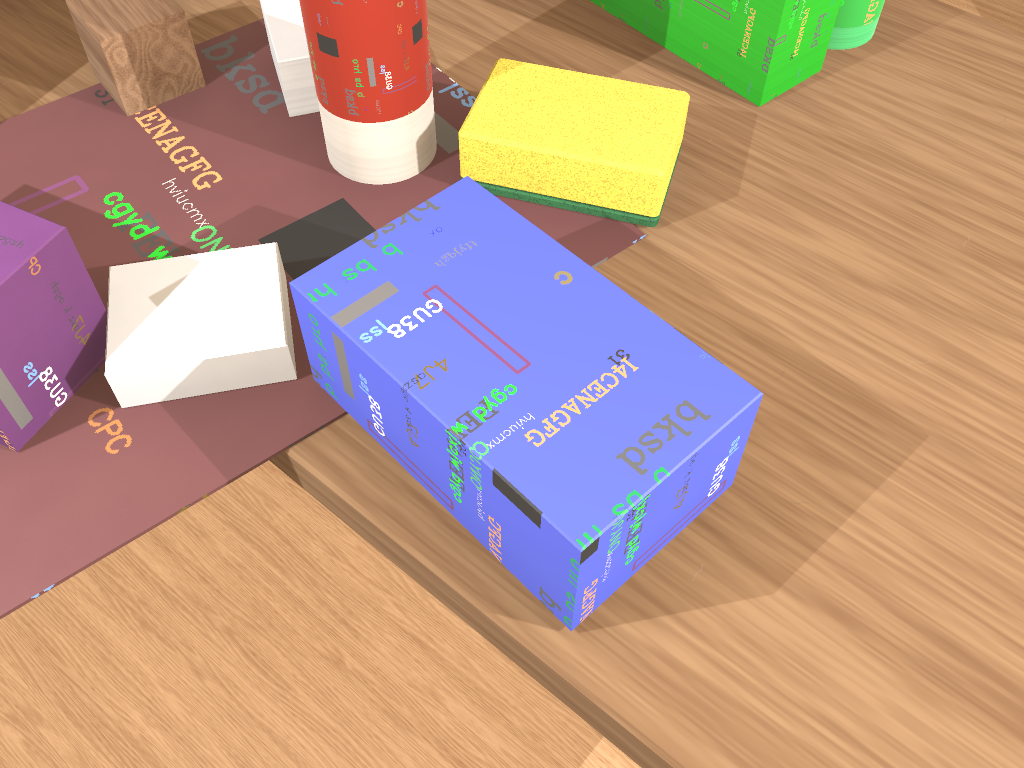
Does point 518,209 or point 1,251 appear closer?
point 1,251

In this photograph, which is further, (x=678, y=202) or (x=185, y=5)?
(x=185, y=5)

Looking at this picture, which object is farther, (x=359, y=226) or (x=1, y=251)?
(x=359, y=226)

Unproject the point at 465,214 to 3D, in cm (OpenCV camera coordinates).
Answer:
(-2.0, -7.2, 41.4)

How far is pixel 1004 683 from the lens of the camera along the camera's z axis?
360 mm

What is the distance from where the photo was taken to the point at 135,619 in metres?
1.14

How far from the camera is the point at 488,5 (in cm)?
63.1

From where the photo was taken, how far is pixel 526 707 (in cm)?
107.5

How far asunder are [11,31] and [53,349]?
308 mm

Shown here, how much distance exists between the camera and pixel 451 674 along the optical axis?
1097mm

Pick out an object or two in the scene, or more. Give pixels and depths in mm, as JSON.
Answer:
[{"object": "sponge", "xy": [574, 141], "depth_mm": 487}]

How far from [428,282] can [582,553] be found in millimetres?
131

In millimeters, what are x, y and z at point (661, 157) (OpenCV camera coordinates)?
(73, -111, 480)

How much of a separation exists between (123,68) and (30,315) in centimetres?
20.3

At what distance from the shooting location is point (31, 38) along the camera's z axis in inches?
23.87

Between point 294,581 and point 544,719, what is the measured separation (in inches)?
13.26

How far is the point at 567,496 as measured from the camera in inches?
13.00

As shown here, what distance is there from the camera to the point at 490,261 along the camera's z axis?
0.40m
